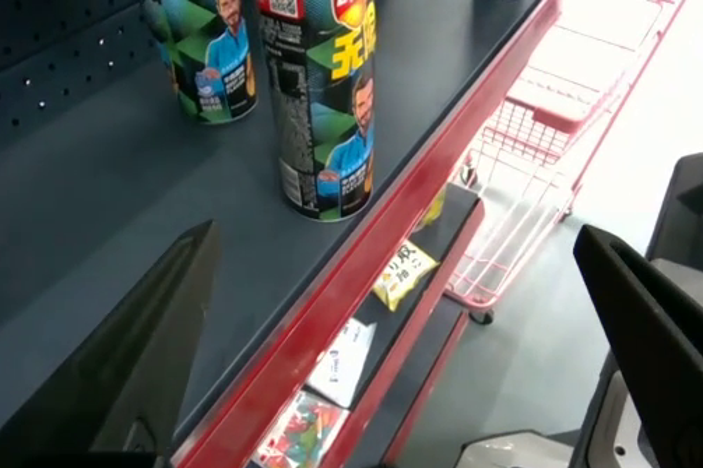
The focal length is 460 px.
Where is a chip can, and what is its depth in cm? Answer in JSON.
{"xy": [319, 32], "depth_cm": 23.3}
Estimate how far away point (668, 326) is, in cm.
8.9
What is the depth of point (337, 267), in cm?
31.3
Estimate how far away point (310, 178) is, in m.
0.31
